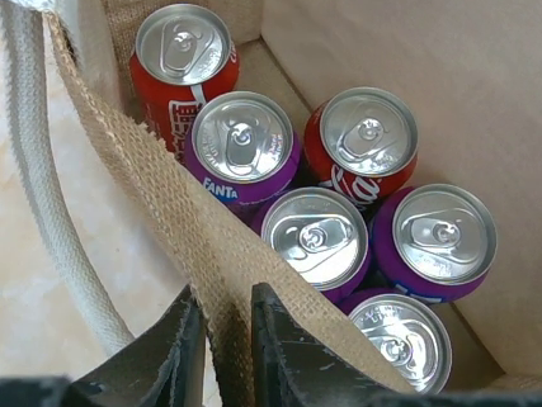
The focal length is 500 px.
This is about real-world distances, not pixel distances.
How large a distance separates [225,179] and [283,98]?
16.2cm

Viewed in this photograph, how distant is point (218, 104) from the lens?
10.72 inches

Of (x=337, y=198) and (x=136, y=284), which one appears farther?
(x=136, y=284)

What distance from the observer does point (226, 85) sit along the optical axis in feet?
0.95

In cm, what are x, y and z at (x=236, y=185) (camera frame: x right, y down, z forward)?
(-1.8, -0.9, 26.0)

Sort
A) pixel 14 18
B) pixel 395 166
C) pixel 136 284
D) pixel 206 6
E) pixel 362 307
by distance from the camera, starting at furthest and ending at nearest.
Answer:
pixel 136 284
pixel 206 6
pixel 395 166
pixel 362 307
pixel 14 18

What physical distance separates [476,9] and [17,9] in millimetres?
202

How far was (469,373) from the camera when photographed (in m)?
0.34

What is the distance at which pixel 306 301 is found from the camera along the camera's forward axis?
0.16m

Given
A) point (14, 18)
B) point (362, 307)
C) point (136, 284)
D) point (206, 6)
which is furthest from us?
point (136, 284)

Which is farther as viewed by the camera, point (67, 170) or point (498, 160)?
point (67, 170)

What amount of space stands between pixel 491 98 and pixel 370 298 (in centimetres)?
11.9

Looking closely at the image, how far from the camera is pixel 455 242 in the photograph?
25.9 cm

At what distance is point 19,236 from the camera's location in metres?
0.35

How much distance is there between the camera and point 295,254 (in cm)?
25.0

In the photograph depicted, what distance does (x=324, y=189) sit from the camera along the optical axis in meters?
0.26

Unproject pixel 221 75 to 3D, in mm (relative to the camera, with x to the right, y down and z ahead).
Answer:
(-28, -72, 284)

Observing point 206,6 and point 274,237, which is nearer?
point 274,237

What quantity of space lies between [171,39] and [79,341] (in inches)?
8.21

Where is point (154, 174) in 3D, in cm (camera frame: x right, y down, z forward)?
(-3.3, -0.8, 13.9)

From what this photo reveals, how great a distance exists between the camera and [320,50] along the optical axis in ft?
1.15

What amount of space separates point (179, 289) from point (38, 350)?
0.11 m

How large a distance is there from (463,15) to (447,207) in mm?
93
